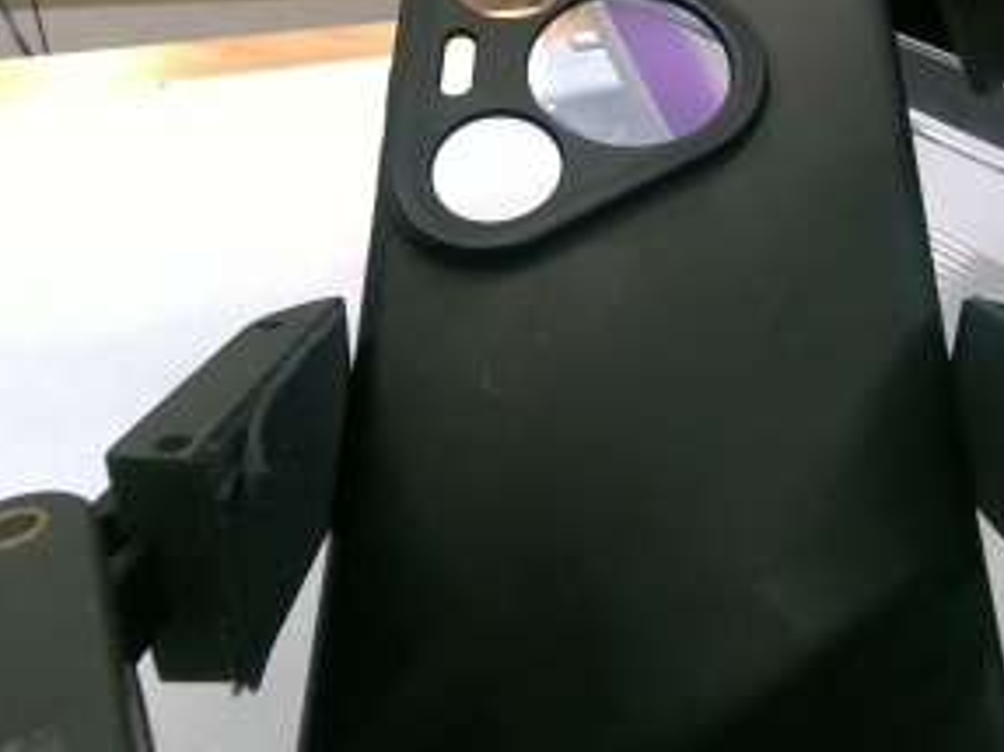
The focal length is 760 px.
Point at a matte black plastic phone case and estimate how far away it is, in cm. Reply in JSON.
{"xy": [655, 557], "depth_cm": 7.9}
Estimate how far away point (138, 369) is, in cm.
21.1
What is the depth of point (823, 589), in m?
0.078
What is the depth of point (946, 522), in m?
0.082
